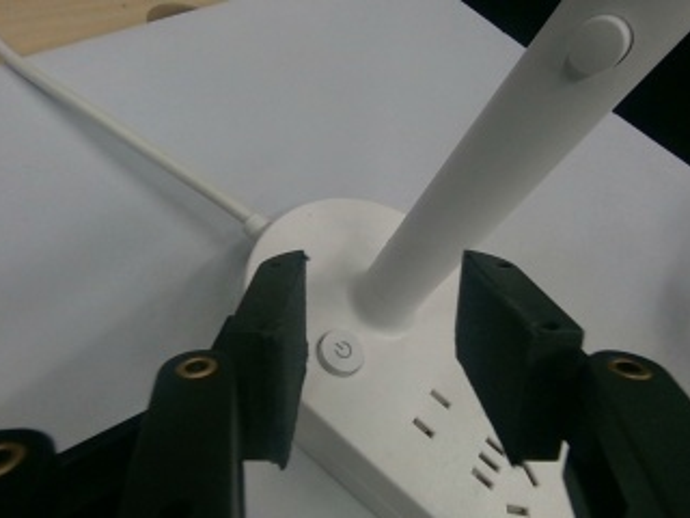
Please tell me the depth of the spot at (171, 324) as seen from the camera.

6.8 in

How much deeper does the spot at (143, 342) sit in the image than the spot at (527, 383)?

3.6 in

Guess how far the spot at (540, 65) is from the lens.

3.7 in

